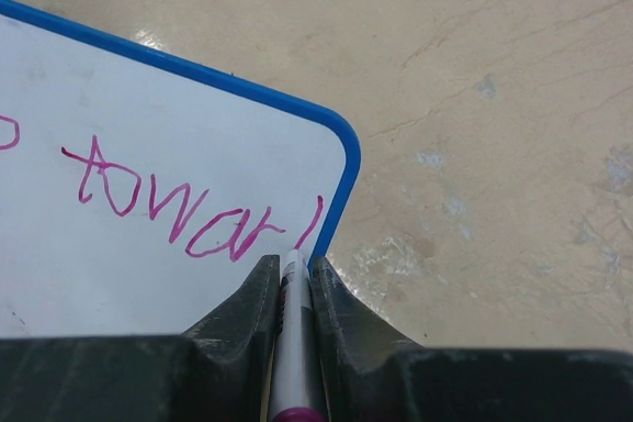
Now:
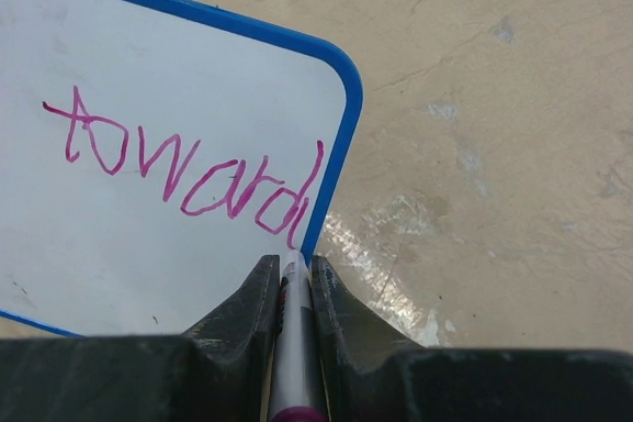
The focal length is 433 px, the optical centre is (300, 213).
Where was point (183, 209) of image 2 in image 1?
[188, 251]
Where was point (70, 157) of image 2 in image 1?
[83, 199]
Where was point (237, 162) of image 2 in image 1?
[242, 210]
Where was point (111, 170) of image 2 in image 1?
[121, 212]
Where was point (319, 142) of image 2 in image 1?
[319, 197]
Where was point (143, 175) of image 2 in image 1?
[151, 218]
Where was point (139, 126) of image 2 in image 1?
[152, 174]
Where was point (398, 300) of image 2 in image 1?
hidden
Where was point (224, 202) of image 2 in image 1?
[227, 246]
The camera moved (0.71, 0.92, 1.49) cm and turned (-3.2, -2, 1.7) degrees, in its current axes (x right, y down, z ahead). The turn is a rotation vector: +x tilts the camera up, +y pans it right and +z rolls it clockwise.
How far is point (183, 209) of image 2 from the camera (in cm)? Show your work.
In image 1: (188, 251)
Lens distortion: small
With the camera's turn undone = (188, 251) rotated by (3.2, 2, -1.7) degrees = (205, 230)
Shift in x = 205 - 183 = 22 px
Pixels from centre = 205 - 300 = -95 px
Depth = (focal length * move right - pixels from centre * move ahead) / shift = (433 * 0.71 - (-95) * 1.49) / 22 = (307.43 - (-141.55)) / 22 = 448.98 / 22 = 20.4 cm
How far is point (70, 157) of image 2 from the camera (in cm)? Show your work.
In image 1: (83, 199)
Lens distortion: small
With the camera's turn undone = (83, 199) rotated by (3.2, 2, -1.7) degrees = (100, 181)
Shift in x = 100 - 70 = 30 px
Pixels from centre = 100 - 300 = -200 px
Depth = (focal length * move right - pixels from centre * move ahead) / shift = (433 * 0.71 - (-200) * 1.49) / 30 = (307.43 - (-298)) / 30 = 605.43 / 30 = 20.2 cm
